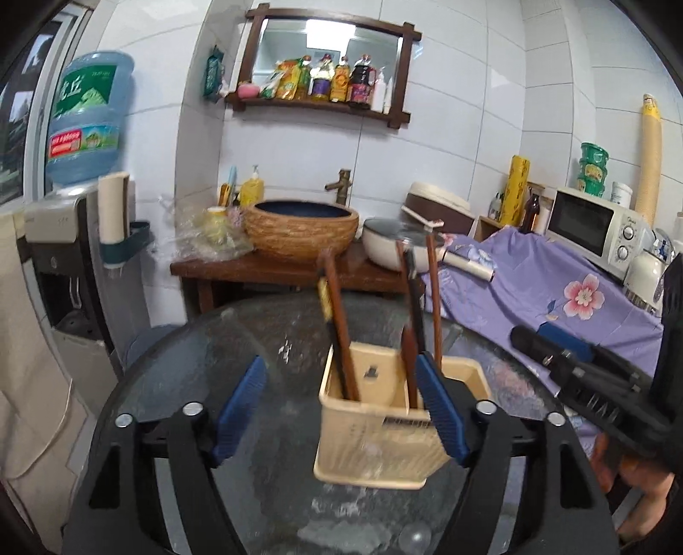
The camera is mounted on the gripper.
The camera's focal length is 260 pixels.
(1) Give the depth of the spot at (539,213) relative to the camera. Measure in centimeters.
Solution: Around 86.8 centimeters
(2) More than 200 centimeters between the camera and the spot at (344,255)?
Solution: No
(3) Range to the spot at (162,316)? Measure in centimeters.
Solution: Around 79.8 centimeters
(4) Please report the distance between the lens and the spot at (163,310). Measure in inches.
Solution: Around 31.0 inches
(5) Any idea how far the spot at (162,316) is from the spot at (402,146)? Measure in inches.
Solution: Around 47.3 inches
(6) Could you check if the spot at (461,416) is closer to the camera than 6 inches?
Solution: Yes
